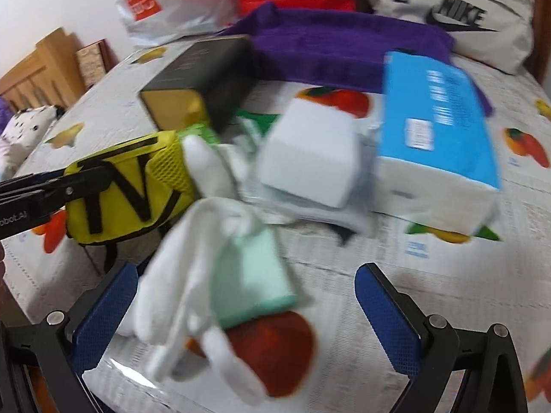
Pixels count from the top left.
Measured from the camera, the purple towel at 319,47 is 33.3 cm away.
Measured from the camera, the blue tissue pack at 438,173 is 11.8 cm away.
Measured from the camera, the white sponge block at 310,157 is 13.4 cm away.
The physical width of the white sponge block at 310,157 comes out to 5.2 cm.
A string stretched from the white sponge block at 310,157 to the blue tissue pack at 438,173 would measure 7.6 cm.
